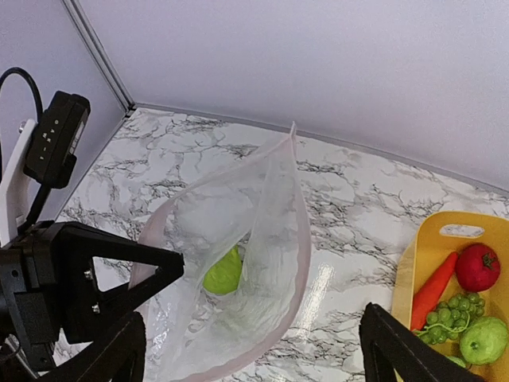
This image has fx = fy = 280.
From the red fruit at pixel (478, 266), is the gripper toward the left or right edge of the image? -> left
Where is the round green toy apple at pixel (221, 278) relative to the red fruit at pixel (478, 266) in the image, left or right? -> left
